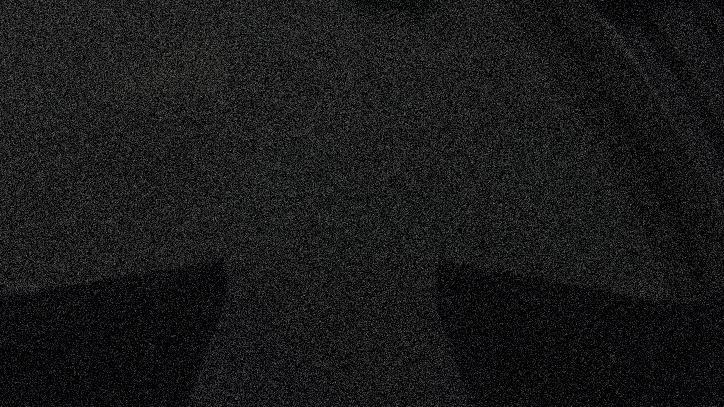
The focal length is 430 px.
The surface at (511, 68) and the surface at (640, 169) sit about 0.062 meters from each other.
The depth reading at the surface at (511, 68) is 0.150 meters.
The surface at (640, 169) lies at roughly 0.128 meters from the camera.
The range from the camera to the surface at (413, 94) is 0.145 meters.
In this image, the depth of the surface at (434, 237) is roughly 0.134 meters.
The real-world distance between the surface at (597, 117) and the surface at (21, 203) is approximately 0.224 meters.
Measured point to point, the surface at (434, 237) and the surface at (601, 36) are 0.087 meters apart.
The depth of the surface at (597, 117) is 0.139 meters.
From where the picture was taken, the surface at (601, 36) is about 0.116 meters away.
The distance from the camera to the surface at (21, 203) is 0.128 meters.
